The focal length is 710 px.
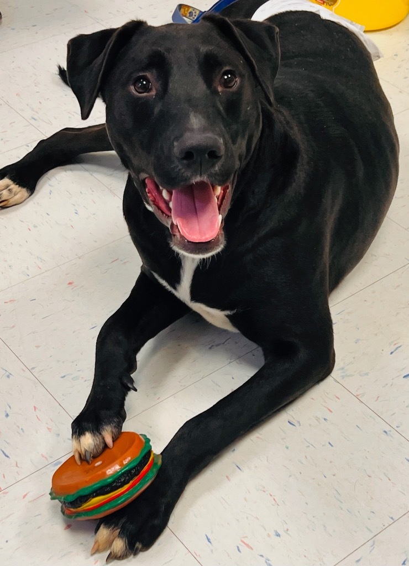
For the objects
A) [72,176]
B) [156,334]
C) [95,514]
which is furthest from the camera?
[72,176]

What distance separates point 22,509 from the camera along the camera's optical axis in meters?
1.63

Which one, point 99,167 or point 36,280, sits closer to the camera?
point 36,280

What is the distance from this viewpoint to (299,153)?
174 centimetres

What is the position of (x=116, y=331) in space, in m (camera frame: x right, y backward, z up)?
(-0.23, -1.86, -0.13)

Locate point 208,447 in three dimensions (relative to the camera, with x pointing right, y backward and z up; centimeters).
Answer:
(1, -161, -37)

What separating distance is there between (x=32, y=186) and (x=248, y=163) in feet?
3.79

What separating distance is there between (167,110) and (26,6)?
8.30 ft

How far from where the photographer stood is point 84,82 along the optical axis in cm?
162

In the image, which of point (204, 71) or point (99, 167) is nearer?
point (204, 71)

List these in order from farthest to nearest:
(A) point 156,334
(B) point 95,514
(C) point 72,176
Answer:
1. (C) point 72,176
2. (A) point 156,334
3. (B) point 95,514

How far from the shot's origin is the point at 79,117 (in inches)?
113

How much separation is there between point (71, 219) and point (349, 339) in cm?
104

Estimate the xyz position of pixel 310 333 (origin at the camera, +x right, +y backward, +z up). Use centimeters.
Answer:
(26, -174, -12)

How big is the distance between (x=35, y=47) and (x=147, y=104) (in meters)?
2.06

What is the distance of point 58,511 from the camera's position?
162 centimetres

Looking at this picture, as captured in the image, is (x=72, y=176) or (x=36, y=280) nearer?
(x=36, y=280)

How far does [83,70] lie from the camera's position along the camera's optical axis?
1625 mm

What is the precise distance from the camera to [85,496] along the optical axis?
1.49 m

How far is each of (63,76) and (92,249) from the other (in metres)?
1.08

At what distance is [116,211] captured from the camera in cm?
246

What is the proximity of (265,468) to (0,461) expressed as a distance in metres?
0.64

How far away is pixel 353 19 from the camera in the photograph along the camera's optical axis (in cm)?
335
